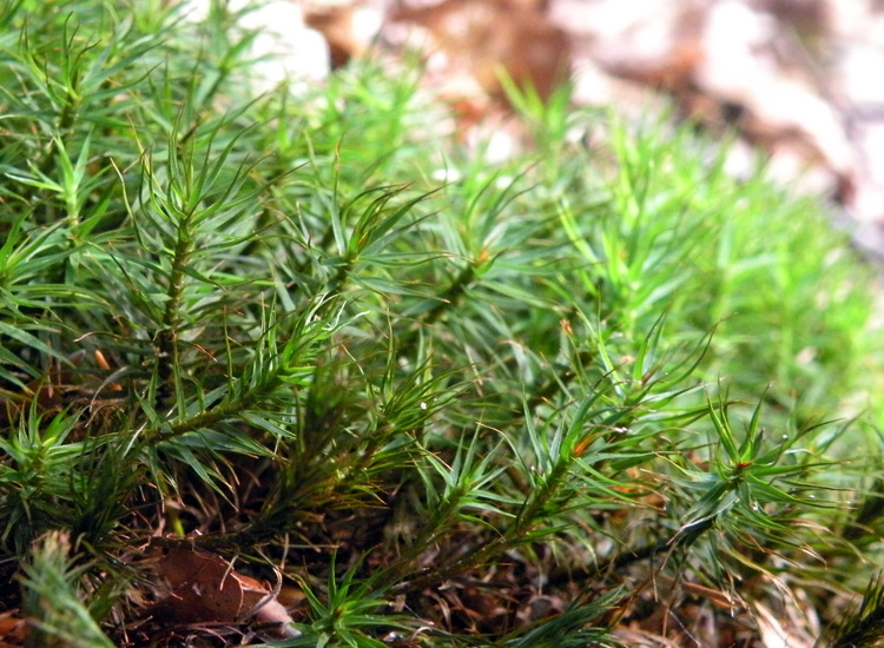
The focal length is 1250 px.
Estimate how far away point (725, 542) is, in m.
0.219
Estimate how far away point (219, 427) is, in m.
0.211
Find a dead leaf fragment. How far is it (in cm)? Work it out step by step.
Pixel: (217, 592)
Opposite edges: (157, 567), (298, 633)
Size in the image = √((298 - 157)² + (633 - 567)²) = 156 px
Physical size ≈ 2.7 cm
Depth = focal length × physical size / size in the image = 1250 × 2.7 / 156 = 21.6 cm
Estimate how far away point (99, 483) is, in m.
0.198
